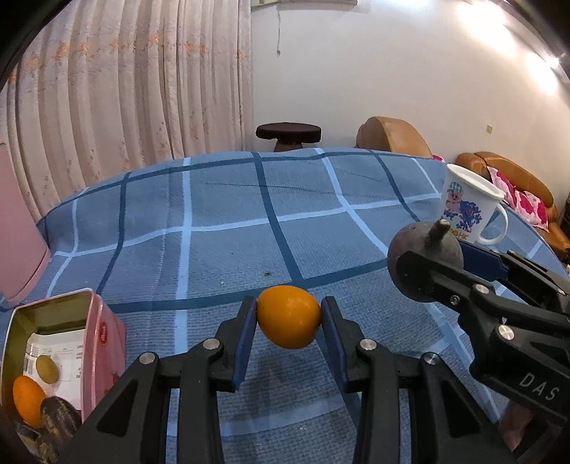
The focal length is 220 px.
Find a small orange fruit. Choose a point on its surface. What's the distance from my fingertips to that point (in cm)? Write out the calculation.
Where the fingertips would meet: pixel (286, 303), depth ~ 13.1 cm
Small orange fruit: pixel (289, 316), depth ~ 10.7 cm
Ahead = object depth - fingertip depth = 10.7 - 13.1 = -2.4 cm
Right of the fingertips ~ 0.1 cm
Down from the fingertips ~ 0.1 cm
Total distance = sqrt(ahead**2 + right**2 + down**2) = sqrt((-2.4)**2 + 0.1**2 + 0.1**2) = 2.4 cm
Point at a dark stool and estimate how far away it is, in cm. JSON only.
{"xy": [289, 133], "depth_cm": 174.7}
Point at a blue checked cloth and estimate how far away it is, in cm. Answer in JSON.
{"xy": [228, 213], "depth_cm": 26.5}
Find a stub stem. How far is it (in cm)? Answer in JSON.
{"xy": [439, 231], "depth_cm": 8.9}
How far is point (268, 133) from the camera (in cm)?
177.9
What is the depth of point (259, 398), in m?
0.11
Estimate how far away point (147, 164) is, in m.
1.05
